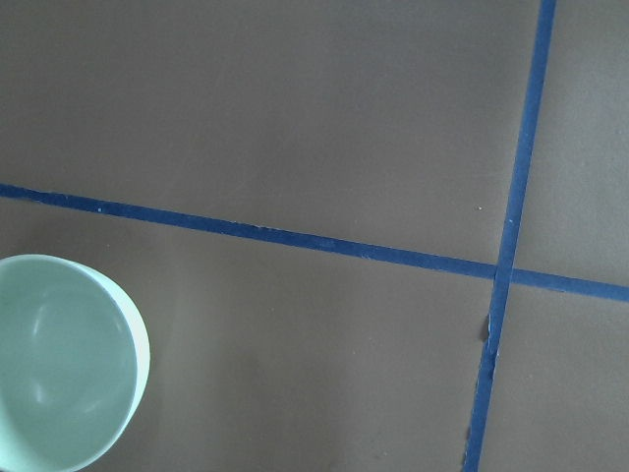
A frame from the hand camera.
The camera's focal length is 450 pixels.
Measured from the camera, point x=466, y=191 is 12.1 inches away.
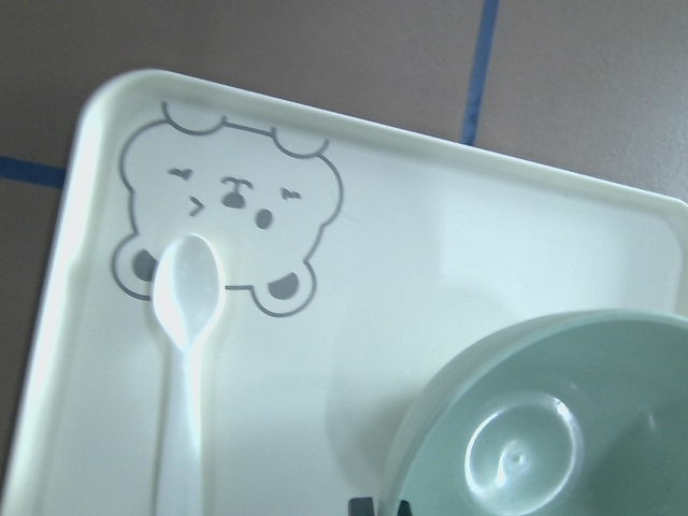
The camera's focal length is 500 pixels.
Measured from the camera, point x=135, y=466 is 9.7 inches away.
